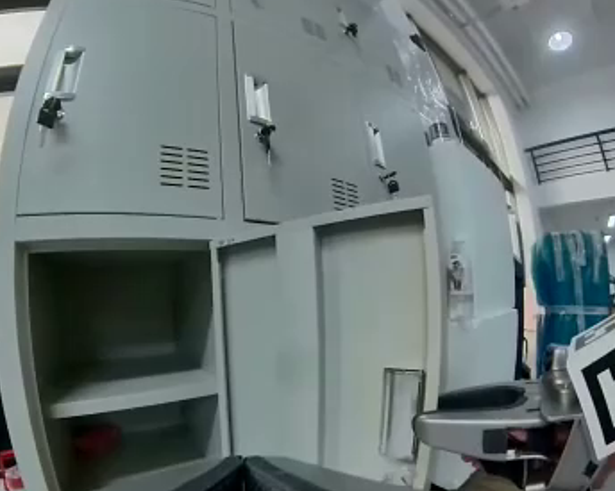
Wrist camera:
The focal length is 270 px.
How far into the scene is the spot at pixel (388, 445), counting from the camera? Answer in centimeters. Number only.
21.4
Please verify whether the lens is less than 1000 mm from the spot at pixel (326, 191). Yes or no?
yes
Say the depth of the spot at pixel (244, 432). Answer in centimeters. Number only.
29.2
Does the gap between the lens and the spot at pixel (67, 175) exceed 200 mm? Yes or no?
yes
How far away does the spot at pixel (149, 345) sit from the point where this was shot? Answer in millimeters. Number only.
566
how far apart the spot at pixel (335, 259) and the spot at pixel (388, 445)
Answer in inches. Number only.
7.5
